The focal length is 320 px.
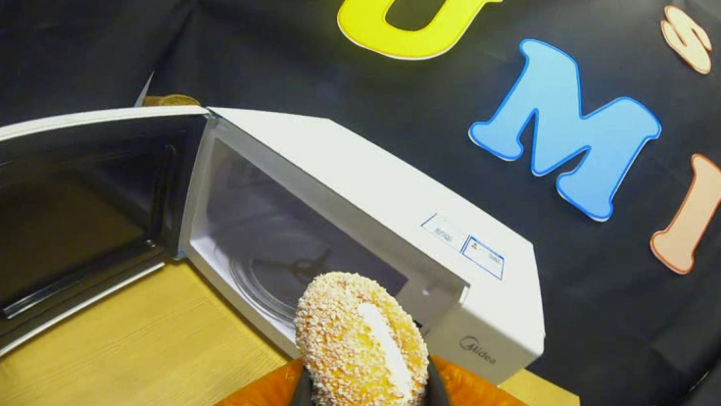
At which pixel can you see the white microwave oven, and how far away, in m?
[414,234], 0.240 m

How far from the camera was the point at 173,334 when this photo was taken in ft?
0.93

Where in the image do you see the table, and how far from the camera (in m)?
(130,362), 0.219 m

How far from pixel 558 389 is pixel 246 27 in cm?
115.2

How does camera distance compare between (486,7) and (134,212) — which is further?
(486,7)

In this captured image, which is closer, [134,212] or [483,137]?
[134,212]

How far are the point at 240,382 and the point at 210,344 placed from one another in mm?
63

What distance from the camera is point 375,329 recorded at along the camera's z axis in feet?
0.39

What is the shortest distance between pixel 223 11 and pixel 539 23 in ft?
2.29

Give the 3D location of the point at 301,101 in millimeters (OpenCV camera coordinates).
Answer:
(-126, -248, 631)

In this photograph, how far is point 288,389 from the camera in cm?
9.8

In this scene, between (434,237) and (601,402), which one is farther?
(601,402)

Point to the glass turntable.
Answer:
[287,269]

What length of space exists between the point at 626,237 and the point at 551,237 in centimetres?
17.5

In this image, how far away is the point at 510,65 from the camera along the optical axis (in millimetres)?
483

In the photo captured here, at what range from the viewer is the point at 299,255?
0.45 metres

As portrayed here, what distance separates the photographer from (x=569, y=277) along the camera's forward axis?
505 millimetres

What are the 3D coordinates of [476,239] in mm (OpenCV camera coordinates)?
(119, 41, 303)

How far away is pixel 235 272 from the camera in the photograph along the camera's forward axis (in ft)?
1.19

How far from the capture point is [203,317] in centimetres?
32.7
